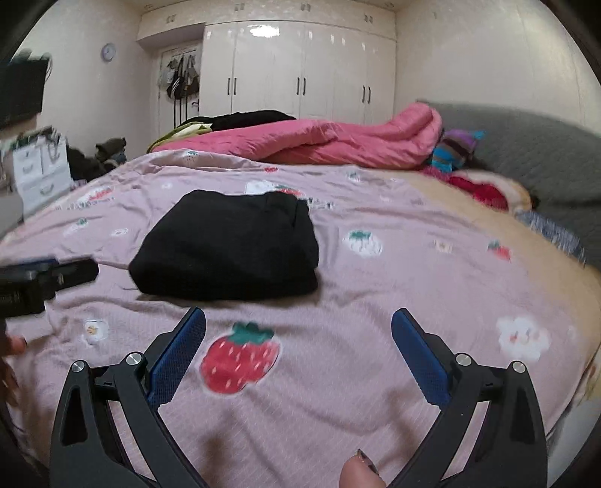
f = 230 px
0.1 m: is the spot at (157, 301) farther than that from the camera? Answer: yes
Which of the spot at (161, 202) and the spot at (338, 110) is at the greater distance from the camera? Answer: the spot at (338, 110)
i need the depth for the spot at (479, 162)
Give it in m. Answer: 0.962 m
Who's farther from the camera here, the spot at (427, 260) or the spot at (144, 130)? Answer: the spot at (144, 130)
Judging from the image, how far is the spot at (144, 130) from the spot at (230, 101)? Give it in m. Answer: 1.427 m
